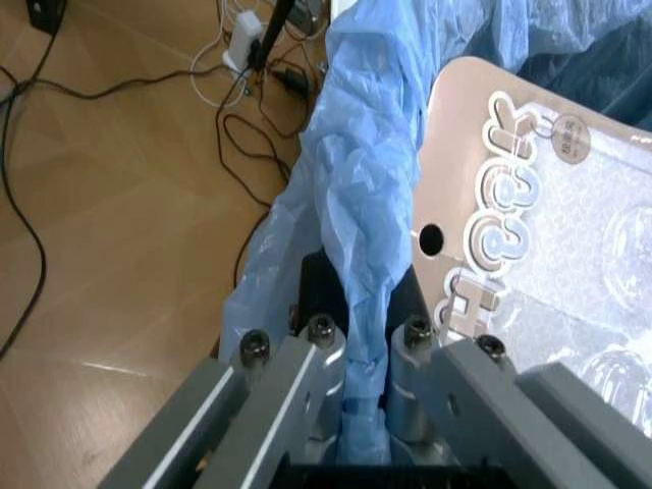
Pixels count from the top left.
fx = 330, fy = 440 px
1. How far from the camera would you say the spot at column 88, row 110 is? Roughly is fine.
0.88 metres
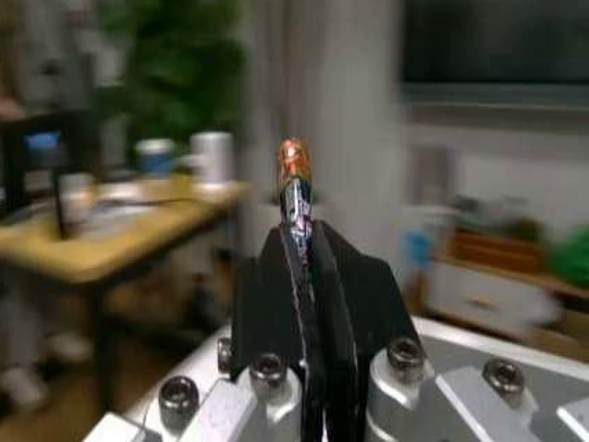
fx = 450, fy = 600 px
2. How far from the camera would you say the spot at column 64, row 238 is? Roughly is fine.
1.24 metres
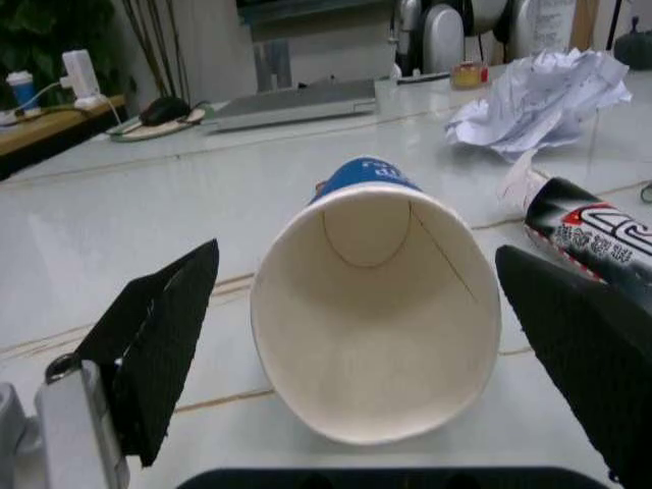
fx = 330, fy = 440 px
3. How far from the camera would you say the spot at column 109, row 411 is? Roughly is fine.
0.07 metres
